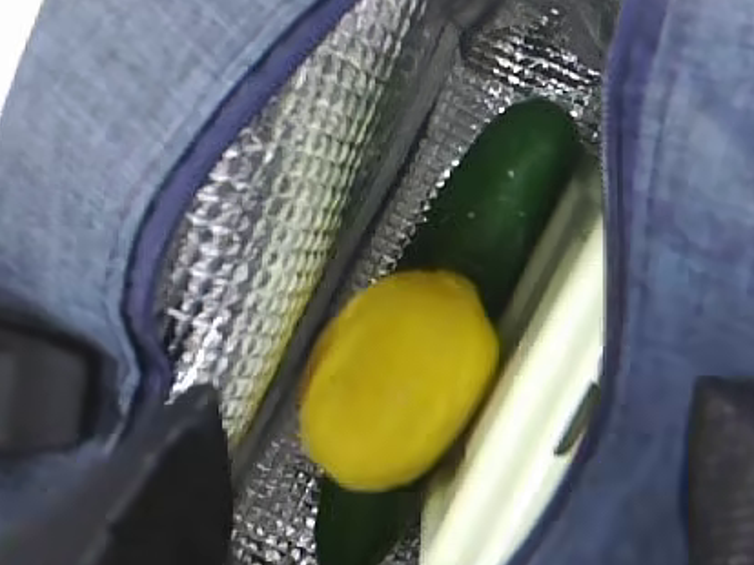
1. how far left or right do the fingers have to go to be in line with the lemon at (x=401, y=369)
left by 11mm
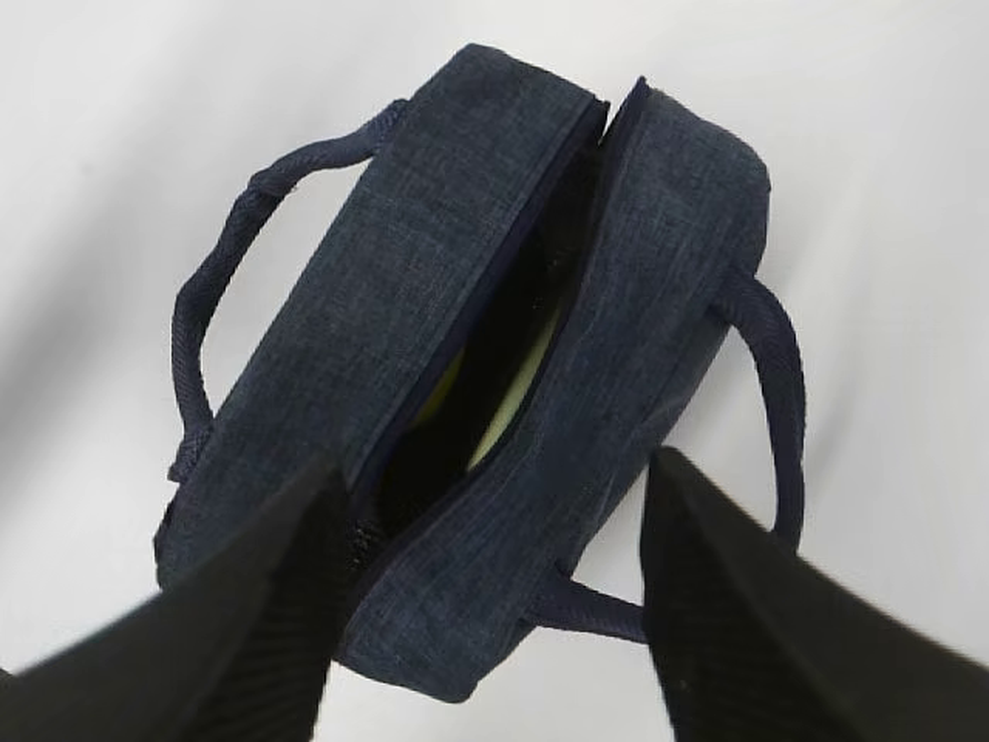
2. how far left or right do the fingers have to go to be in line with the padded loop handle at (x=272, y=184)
left by 85mm
